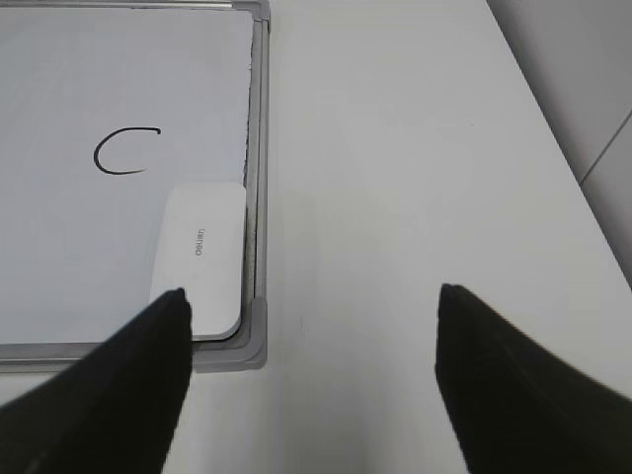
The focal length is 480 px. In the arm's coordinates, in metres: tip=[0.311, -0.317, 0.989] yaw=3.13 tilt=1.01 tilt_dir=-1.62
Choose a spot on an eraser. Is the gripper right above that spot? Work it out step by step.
Eraser: at (199, 257)
Spot straight below the gripper: (285, 454)
Gap right in the picture ~ -0.067 m
Gap up in the picture ~ 0.129 m
Picture right, in the arm's axes = (cos(yaw), sin(yaw)) = (cos(3.13), sin(3.13)) = (-1.000, 0.012)
Picture up, in the arm's axes = (-sin(yaw), cos(yaw)) = (-0.012, -1.000)
Move = gap right * picture right + gap up * picture up = -0.067 * (-1.000, 0.012) + 0.129 * (-0.012, -1.000) = (0.065, -0.130) m
New position = tip + move = (0.311, -0.317) + (0.065, -0.130) = (0.376, -0.447) m
Distance to move = sqrt(0.065**2 + (-0.130)**2) = 0.145 m
Lined up (within 0.02 m)? 0.145 >= 0.02, so no
